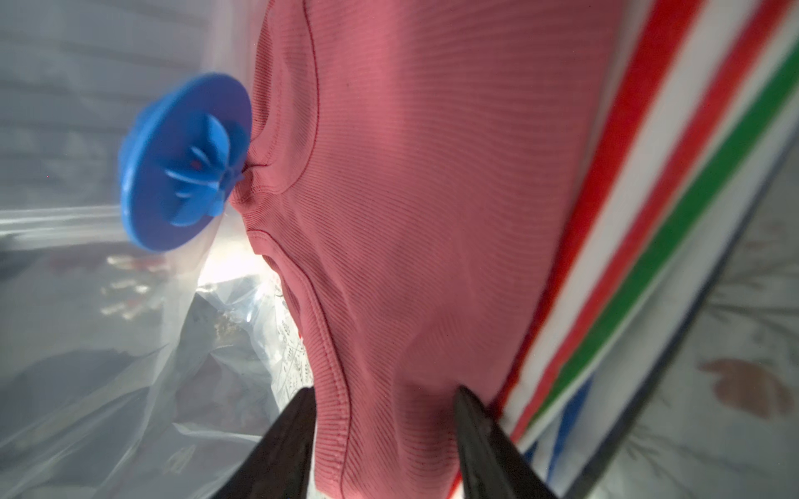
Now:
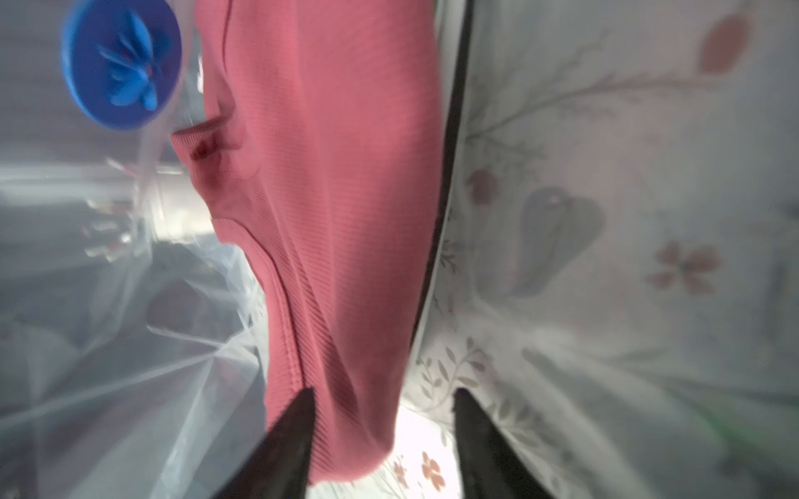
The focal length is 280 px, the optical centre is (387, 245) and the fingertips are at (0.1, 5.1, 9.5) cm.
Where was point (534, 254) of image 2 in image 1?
out of view
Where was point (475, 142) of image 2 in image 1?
[733, 318]
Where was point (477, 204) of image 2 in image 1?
[724, 404]
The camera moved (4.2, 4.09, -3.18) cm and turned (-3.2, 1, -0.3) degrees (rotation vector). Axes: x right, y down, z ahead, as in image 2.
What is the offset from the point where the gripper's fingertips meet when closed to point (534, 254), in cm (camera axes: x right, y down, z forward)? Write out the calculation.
Match in image 1: out of view, so can't triangulate
Depth ≈ 7.9 cm
Right of the camera = (x − centre x) × depth ÷ focal length = (534 − 387) × 7.9 ÷ 280 = 4.1 cm
Down from the camera = (y − centre y) × depth ÷ focal length = (254 − 245) × 7.9 ÷ 280 = 0.3 cm
Offset = (right, down, depth) − fingertips = (4.1, 0.3, 7.9) − (0.1, 5.1, 9.5) = (4.0, -4.8, -1.6) cm
Between the fingers? no
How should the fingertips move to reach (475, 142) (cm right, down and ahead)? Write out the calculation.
Match in image 1: (733, 318)
Lens distortion: small
Without the rotation = (733, 318) rotated by (3.2, -1, 0.3) degrees = (716, 302)
Disparity in x = 716 − 475 = 241 px
Pixels from centre = 716 − 387 = 329 px
Depth = (focal length × move right − pixels from centre × move ahead) ÷ disparity = (280 × 4.2 − 329 × (-3.18)) ÷ 241 = (1176 − (-1046.22)) ÷ 241 = 2222.22 ÷ 241 = 9.2 cm
Right of the camera ≈ 2.9 cm
Down from the camera ≈ -3.2 cm
Offset = (right, down, depth) − fingertips = (2.9, -3.2, 9.2) − (0.1, 5.1, 9.5) = (2.8, -8.3, -0.3) cm
Between the fingers? no
